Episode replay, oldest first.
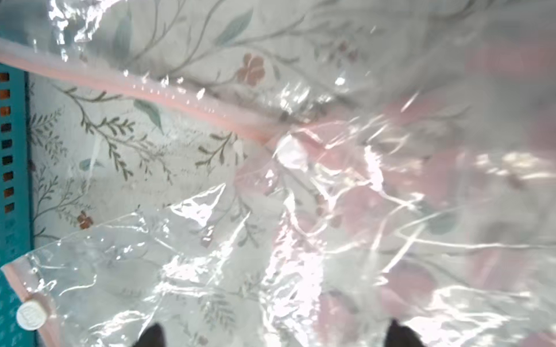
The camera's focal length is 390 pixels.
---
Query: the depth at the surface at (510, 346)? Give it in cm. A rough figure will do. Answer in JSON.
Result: {"value_cm": 17}
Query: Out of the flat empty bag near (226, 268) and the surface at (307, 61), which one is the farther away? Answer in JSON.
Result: {"value": "flat empty bag near (226, 268)"}
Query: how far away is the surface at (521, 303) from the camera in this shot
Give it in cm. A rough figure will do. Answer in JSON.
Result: {"value_cm": 16}
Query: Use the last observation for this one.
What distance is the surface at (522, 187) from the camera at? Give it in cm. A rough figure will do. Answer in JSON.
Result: {"value_cm": 15}
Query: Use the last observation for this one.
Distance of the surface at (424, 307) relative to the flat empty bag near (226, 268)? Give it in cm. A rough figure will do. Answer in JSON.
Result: {"value_cm": 11}
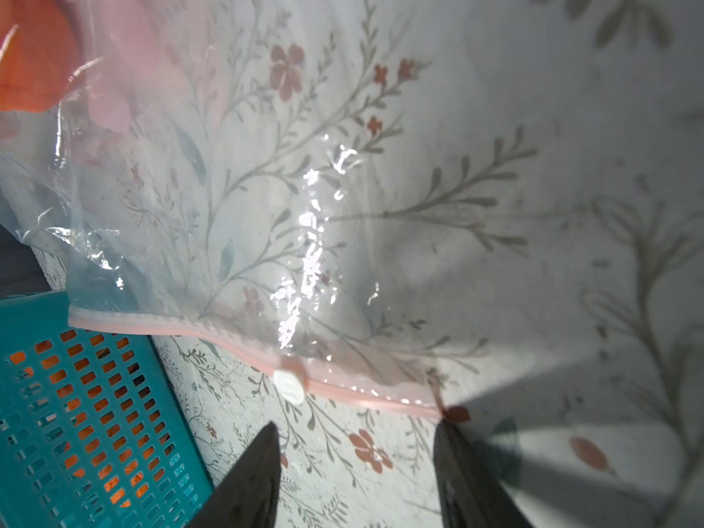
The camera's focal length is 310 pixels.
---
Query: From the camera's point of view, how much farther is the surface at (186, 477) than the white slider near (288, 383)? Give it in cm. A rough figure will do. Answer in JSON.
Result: {"value_cm": 13}
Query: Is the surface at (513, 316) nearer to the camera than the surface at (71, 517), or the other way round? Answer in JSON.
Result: {"value": "surface at (513, 316)"}
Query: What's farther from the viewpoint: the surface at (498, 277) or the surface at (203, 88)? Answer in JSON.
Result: {"value": "surface at (203, 88)"}
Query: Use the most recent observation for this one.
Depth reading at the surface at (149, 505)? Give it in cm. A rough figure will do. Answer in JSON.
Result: {"value_cm": 26}
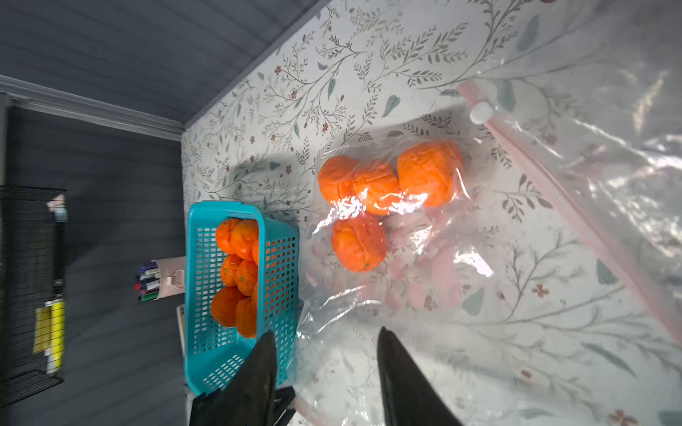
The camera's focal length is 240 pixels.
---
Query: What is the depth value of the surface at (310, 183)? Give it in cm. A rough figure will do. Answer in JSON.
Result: {"value_cm": 43}
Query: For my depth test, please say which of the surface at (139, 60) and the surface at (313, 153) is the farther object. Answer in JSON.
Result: {"value": "surface at (139, 60)"}
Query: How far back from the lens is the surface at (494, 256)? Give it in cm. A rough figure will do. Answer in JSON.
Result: {"value_cm": 26}
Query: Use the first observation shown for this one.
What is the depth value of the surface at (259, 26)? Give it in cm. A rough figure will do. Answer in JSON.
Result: {"value_cm": 19}
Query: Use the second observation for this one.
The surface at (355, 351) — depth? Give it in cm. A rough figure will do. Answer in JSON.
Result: {"value_cm": 11}
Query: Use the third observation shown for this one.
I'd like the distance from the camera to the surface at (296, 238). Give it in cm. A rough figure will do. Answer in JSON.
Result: {"value_cm": 43}
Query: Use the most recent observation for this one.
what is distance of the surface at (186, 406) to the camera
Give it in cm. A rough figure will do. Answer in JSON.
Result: {"value_cm": 74}
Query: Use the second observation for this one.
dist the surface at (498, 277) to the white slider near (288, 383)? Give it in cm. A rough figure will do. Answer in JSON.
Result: {"value_cm": 11}
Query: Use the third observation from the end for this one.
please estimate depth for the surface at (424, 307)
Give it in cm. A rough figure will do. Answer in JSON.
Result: {"value_cm": 18}
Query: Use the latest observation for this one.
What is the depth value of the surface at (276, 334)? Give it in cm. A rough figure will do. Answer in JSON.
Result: {"value_cm": 38}
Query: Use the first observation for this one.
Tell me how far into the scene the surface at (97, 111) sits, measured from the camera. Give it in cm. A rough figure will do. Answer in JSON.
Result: {"value_cm": 25}
